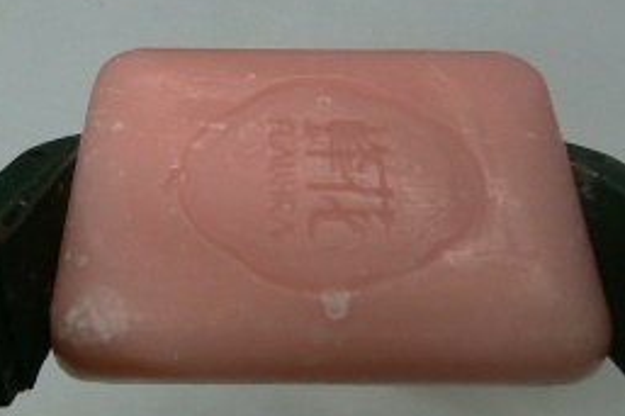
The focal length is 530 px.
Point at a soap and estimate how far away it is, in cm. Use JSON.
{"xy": [327, 234], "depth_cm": 7.2}
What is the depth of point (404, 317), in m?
0.067
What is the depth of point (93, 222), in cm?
7.4
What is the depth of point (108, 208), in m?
0.075
